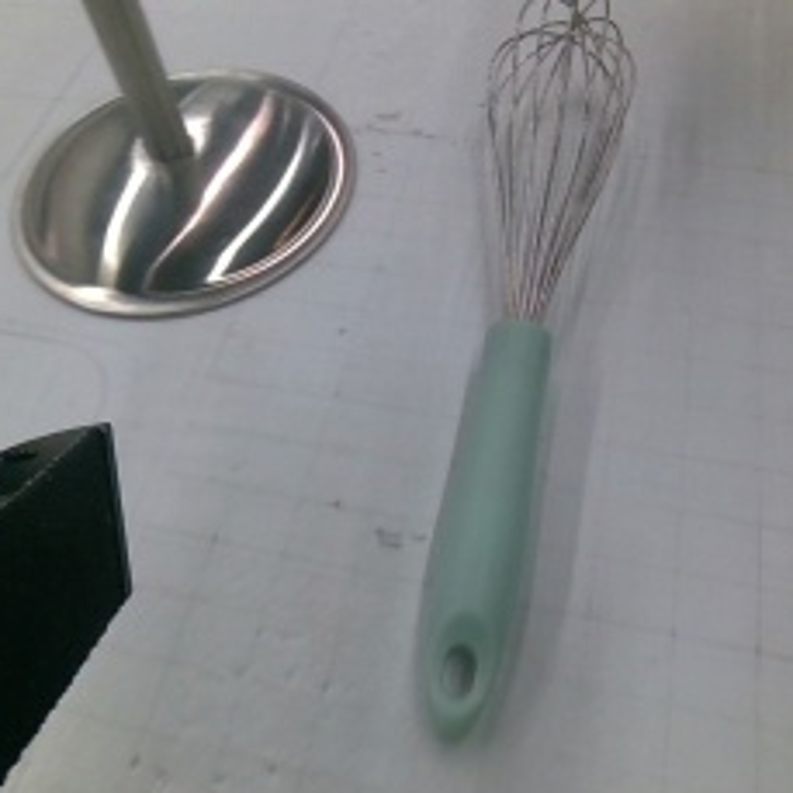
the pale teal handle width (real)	28 mm
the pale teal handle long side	127 mm
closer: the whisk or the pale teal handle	the pale teal handle
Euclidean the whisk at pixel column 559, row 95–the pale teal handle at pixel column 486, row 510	218 mm
